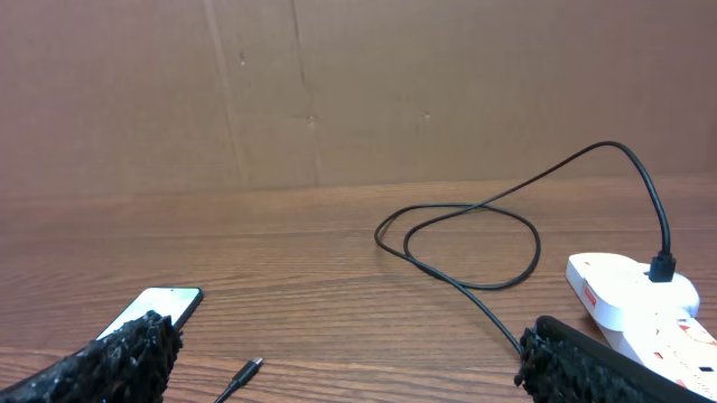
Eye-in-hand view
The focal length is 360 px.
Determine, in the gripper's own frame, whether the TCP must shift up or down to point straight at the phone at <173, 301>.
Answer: down
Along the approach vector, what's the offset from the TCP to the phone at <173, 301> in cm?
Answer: approximately 23.6 cm
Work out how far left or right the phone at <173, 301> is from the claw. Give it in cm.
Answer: left by 19.8 cm
